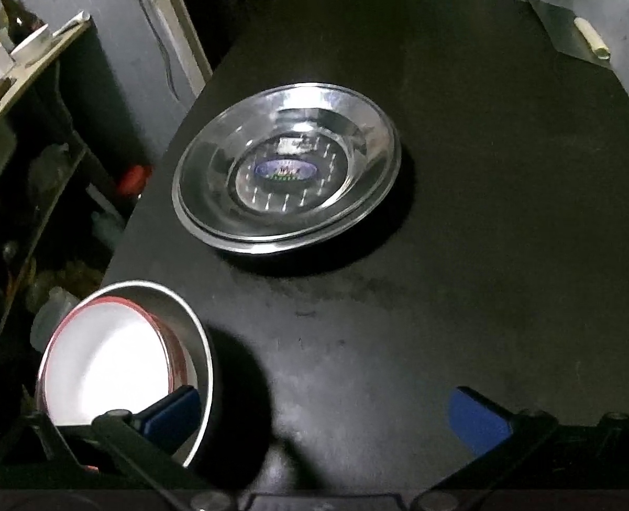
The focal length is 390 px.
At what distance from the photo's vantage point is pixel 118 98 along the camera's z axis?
3.356ft

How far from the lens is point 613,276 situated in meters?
0.204

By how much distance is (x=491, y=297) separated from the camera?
21.5 centimetres

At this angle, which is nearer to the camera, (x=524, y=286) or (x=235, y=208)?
(x=524, y=286)

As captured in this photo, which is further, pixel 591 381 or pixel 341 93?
pixel 341 93

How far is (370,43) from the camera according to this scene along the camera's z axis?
385 mm

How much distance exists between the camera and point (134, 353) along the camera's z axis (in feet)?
0.591

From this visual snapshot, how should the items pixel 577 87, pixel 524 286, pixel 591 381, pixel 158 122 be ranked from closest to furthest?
pixel 591 381 → pixel 524 286 → pixel 577 87 → pixel 158 122

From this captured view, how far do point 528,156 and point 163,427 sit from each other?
299mm

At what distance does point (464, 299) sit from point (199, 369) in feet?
0.503

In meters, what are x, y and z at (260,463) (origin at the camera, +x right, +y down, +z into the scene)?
(-0.030, 0.113, 0.189)

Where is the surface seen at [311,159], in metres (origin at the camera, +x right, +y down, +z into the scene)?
(-0.003, -0.072, 0.287)

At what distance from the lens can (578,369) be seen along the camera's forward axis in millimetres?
180

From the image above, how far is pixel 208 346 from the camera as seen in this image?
0.578ft

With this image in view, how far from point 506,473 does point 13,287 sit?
1.149 m

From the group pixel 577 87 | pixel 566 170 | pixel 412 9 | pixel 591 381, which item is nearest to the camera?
pixel 591 381

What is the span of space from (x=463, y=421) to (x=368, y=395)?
88mm

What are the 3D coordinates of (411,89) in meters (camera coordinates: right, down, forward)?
(0.087, -0.156, 0.329)

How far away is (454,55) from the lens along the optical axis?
353 millimetres

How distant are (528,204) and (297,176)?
16.8cm

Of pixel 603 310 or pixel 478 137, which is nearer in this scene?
pixel 603 310

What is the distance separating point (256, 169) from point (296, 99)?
0.226 ft

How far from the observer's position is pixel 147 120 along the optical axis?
1107mm
